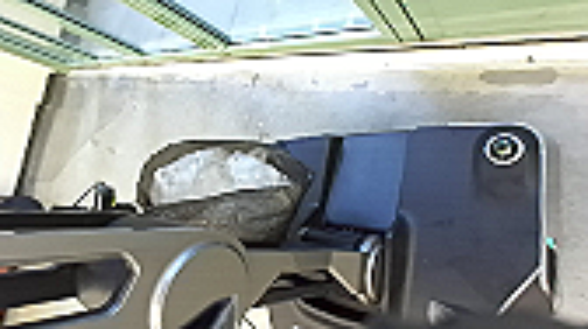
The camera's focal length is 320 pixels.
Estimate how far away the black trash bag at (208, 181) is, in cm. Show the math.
Actual span ≈ 26.9 cm
Edge pixels: (145, 166), (295, 203)
Apparent span = √((295 - 145)² + (203 - 166)²) = 154 px
Distance = focal length · actual span / apparent span = 320 · 26.9 / 154 = 55.9 cm
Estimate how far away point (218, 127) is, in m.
1.468
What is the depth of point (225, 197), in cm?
51.4
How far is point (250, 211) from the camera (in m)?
0.552
